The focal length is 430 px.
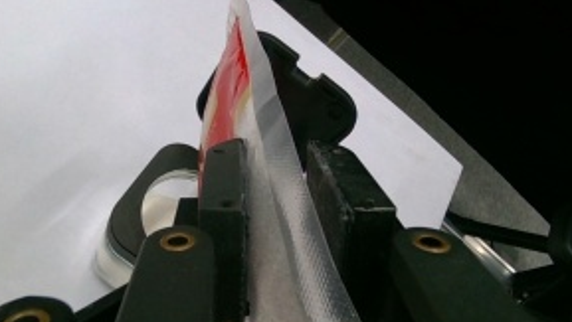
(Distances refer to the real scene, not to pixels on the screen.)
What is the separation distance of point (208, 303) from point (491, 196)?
64.71 inches

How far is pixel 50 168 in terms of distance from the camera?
0.277 metres

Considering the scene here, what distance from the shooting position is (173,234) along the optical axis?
0.075 meters

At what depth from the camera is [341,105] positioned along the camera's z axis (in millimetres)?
212

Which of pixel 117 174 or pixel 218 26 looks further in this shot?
pixel 218 26

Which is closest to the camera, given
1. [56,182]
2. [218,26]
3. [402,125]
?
[56,182]

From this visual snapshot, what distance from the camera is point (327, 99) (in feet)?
0.685

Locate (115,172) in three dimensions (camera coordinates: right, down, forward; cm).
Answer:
(-12.4, 0.9, 29.9)

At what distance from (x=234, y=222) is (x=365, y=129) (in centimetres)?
37.7

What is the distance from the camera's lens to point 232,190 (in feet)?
0.285

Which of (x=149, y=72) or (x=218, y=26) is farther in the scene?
(x=218, y=26)

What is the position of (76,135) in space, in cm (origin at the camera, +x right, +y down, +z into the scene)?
(-15.2, -1.9, 29.6)

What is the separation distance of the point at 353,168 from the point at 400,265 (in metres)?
0.028

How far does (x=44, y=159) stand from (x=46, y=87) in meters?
0.058

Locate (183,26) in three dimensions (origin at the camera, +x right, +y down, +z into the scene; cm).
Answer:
(-9.5, -12.4, 38.9)

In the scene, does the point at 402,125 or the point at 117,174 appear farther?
the point at 402,125

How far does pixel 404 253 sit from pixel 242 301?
32 mm

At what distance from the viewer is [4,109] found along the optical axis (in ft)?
0.912

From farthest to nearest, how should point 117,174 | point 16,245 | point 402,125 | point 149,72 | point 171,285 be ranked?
1. point 402,125
2. point 149,72
3. point 117,174
4. point 16,245
5. point 171,285

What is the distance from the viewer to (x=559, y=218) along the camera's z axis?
398 millimetres

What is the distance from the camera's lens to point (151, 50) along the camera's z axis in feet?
1.182

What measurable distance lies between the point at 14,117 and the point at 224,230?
0.270 metres

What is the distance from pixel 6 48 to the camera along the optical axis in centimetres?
29.7
